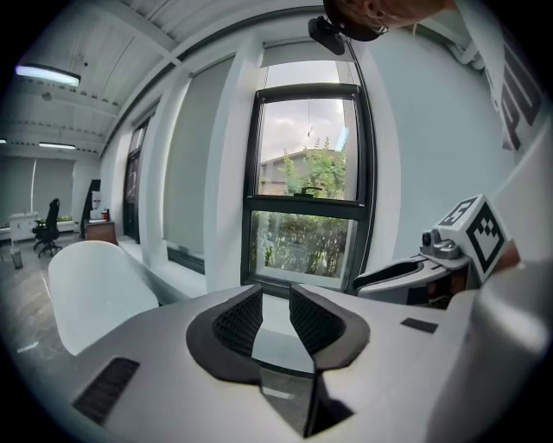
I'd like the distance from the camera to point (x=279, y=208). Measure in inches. Around 31.6 in
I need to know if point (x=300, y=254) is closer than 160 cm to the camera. Yes
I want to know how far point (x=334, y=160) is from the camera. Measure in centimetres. Around 74.0 cm
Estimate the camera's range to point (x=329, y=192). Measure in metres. Around 0.772 m
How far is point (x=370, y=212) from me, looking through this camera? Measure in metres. Around 0.620 m
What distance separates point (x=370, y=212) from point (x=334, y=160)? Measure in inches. Around 15.0 in
